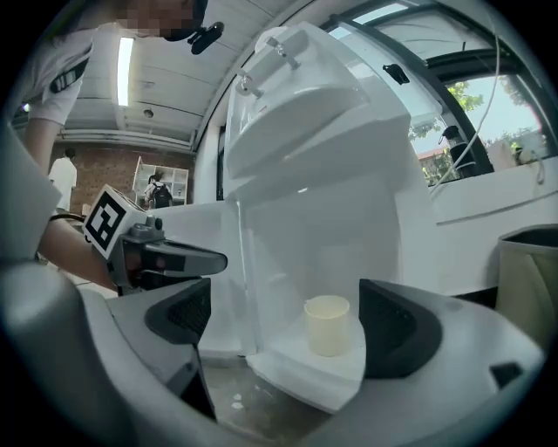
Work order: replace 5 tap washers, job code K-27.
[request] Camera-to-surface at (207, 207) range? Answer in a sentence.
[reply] It's roughly 10.1 inches from the lens.
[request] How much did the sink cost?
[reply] I can't tell the sink's price from the photo.
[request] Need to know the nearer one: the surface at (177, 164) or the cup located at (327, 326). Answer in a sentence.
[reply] That's the cup located at (327, 326).
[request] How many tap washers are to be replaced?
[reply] The work order says to replace 5 tap washers.
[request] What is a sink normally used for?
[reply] It is normally used for washing hands or other things with running water.
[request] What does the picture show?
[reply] A gripper is in front of a white sink unit with a pale yellow cup at its base, with people and a brick wall behind on the left and windows on the right.
